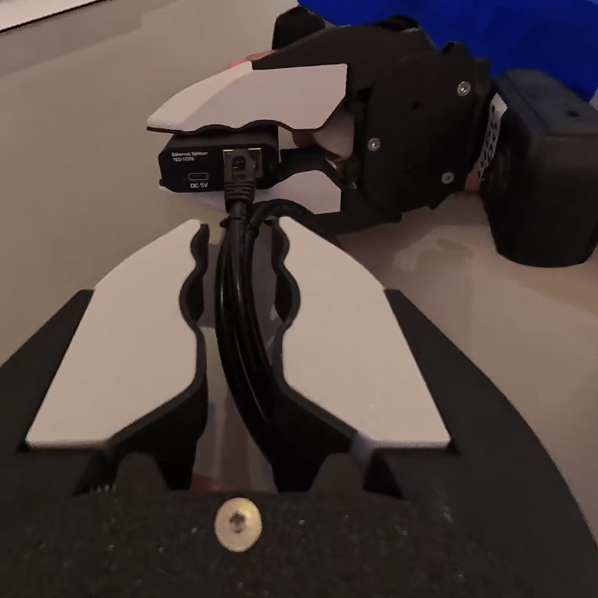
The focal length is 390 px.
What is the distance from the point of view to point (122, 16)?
1.096 feet

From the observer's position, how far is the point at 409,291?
10.14 inches

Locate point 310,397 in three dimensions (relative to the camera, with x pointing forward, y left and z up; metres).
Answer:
(0.073, -0.001, -0.017)

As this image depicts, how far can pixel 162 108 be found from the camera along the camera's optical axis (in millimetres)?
163

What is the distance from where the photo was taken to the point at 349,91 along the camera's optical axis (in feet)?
0.548

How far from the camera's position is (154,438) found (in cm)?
6.7

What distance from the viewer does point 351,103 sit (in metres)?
0.170

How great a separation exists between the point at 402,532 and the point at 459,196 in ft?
0.940

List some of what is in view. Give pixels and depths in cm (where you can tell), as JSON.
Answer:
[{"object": "black switch", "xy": [192, 170], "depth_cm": 15.9}, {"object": "white label", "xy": [489, 134]}]

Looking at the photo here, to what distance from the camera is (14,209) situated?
230mm

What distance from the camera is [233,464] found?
0.647 ft

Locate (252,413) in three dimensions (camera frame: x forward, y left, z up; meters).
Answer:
(0.120, 0.015, -0.033)
